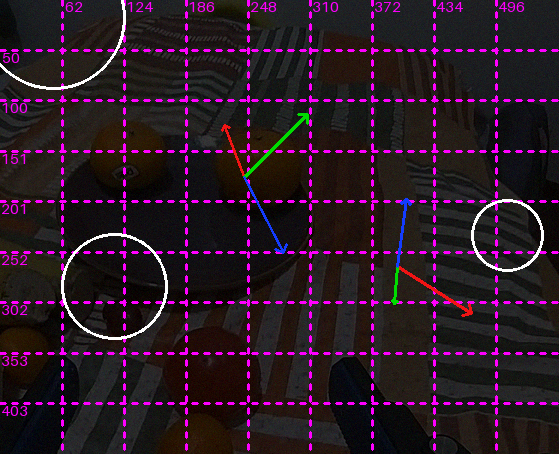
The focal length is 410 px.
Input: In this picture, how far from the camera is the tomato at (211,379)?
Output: Approximately 18.2cm.
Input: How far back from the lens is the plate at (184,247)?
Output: Approximately 28.2cm.
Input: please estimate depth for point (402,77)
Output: Approximately 52.2cm.
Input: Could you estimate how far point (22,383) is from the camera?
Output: Approximately 18.2cm.
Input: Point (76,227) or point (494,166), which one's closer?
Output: Point (76,227).
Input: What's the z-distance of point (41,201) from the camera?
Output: Approximately 29.9cm.
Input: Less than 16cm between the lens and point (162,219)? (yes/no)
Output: No.
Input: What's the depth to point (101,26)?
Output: Approximately 57.4cm.
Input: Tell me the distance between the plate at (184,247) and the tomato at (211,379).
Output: Approximately 12.1cm.
